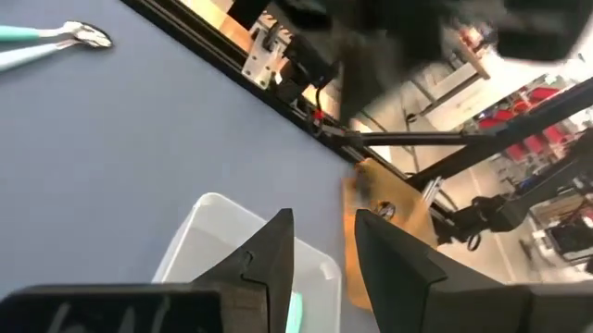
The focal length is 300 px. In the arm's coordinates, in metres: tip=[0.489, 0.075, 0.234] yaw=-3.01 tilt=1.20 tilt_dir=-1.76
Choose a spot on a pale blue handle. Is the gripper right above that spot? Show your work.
Pale blue handle: at (17, 56)
Spot straight below the gripper: below the picture
Error right in the picture ≈ -0.194 m
Error up in the picture ≈ 0.217 m
Picture right, in the arm's axes = (cos(yaw), sin(yaw)) = (cos(-3.01), sin(-3.01)) = (-0.991, -0.131)
Picture up, in the arm's axes = (-sin(yaw), cos(yaw)) = (0.131, -0.991)
Move = error right × picture right + error up × picture up = -0.194 × (-0.991, -0.131) + 0.217 × (0.131, -0.991) = (0.221, -0.190) m
Goal = tip + move = (0.489, 0.075) + (0.221, -0.190) = (0.710, -0.115) m
Distance to move = √(0.221² + (-0.190)²) = 0.291 m
Lined up (within 0.02 m)? 0.291 ≥ 0.02, so no
